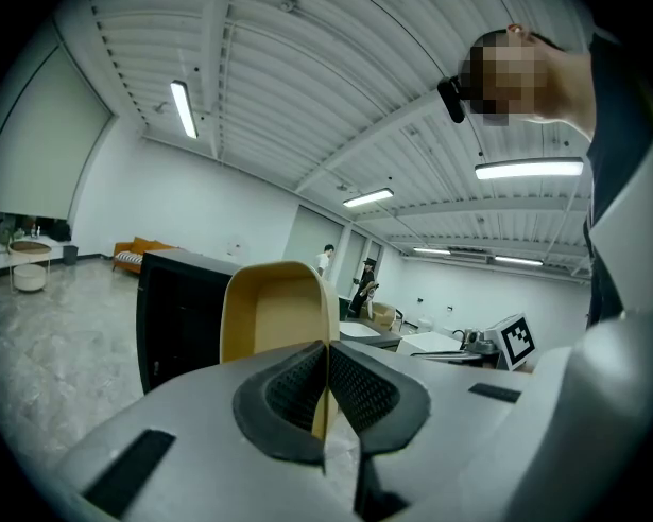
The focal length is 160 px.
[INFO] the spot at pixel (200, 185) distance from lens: 270 cm
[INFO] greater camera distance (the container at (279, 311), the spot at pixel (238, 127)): the spot at pixel (238, 127)
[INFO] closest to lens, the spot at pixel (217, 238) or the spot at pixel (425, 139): the spot at pixel (425, 139)
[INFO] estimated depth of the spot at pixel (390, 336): 130 cm
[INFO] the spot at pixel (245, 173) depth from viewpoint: 322 cm
